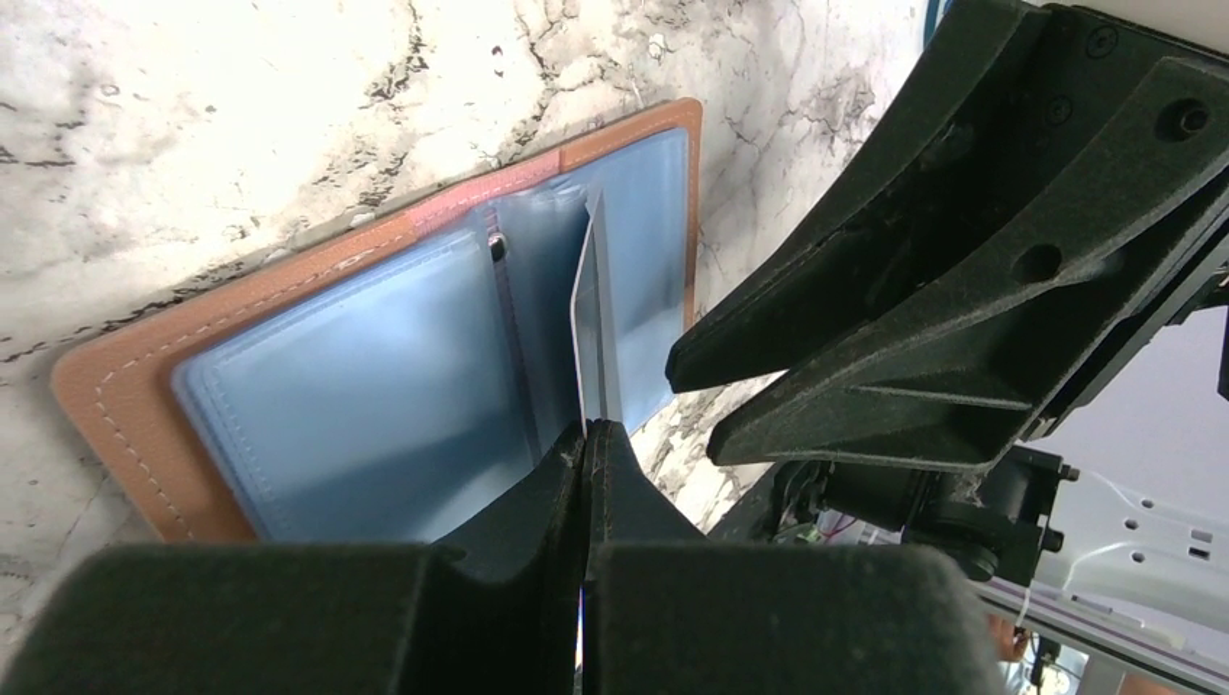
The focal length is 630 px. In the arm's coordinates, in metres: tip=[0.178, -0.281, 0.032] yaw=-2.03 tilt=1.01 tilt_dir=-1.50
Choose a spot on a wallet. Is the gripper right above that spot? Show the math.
Wallet: pixel (335, 401)
Where the gripper would land: (533, 411)
Gap right in the picture ≈ -0.051 m
Gap up in the picture ≈ 0.027 m
Picture right, in the arm's axes = (cos(yaw), sin(yaw)) = (cos(-2.03), sin(-2.03)) = (-0.443, -0.896)
Picture up, in the arm's axes = (-sin(yaw), cos(yaw)) = (0.896, -0.443)
Move = gap right · picture right + gap up · picture up = -0.051 · (-0.443, -0.896) + 0.027 · (0.896, -0.443) = (0.047, 0.034) m
New position = tip + move = (0.178, -0.281) + (0.047, 0.034) = (0.225, -0.247) m
Distance to move = √(0.047² + 0.034²) = 0.058 m
Lined up (within 0.02 m)? 0.058 ≥ 0.02, so no
